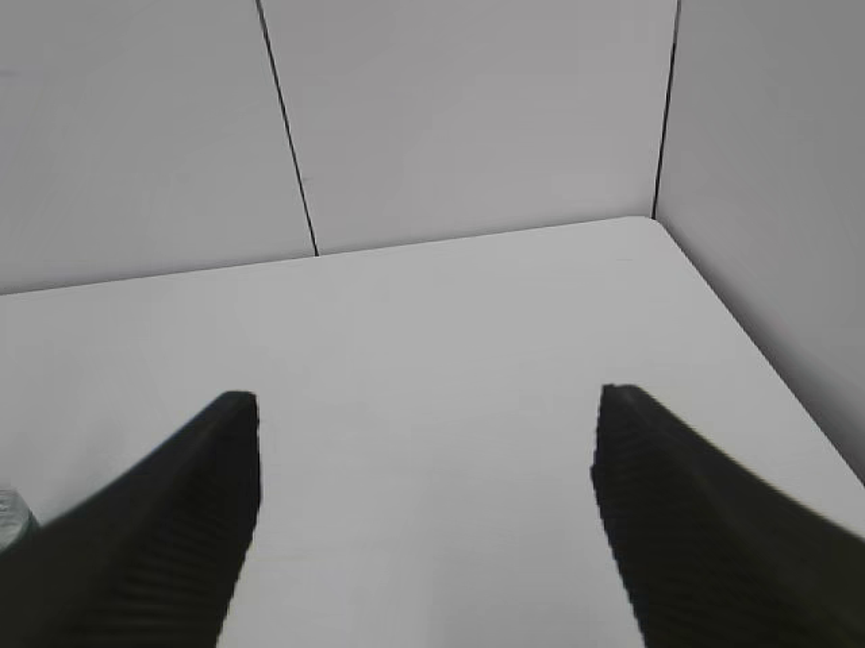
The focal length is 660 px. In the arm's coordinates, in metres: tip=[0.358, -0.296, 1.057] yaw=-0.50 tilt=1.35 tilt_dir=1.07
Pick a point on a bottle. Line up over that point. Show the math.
Bottle: pixel (11, 516)
Where the gripper would land: below the image
Gap right in the image ≈ -0.235 m
Gap up in the image ≈ 0.152 m
Image right, in the arm's axes = (cos(yaw), sin(yaw)) = (cos(-0.50), sin(-0.50)) = (0.878, -0.479)
Image up, in the arm's axes = (-sin(yaw), cos(yaw)) = (0.479, 0.878)
Move = gap right × image right + gap up × image up = -0.235 × (0.878, -0.479) + 0.152 × (0.479, 0.878) = (-0.134, 0.246) m
Target = tip + move = (0.358, -0.296) + (-0.134, 0.246) = (0.224, -0.050) m
Length of the move = √((-0.134)² + 0.246²) = 0.280 m
Lined up before moving (within 0.02 m)? 0.280 ≥ 0.02, so no
